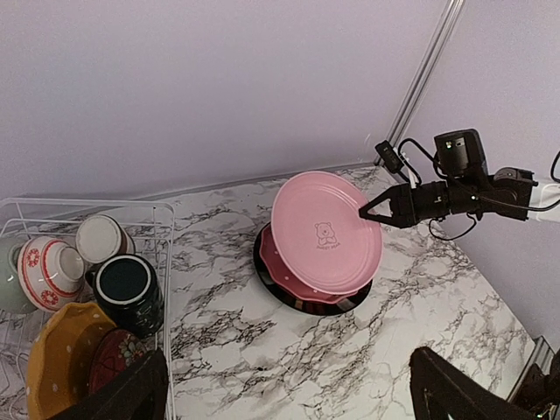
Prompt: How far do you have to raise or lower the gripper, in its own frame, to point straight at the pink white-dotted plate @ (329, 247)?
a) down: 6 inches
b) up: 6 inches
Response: a)

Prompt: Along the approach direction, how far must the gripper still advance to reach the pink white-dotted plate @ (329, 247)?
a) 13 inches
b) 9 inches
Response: a)

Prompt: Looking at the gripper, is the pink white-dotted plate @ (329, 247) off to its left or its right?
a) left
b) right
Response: b)

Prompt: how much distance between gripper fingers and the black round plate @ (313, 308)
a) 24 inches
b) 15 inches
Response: b)

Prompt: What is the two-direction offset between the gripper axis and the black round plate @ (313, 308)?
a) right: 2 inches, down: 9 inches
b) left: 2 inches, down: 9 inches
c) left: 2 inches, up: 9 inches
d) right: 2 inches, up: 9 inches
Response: a)

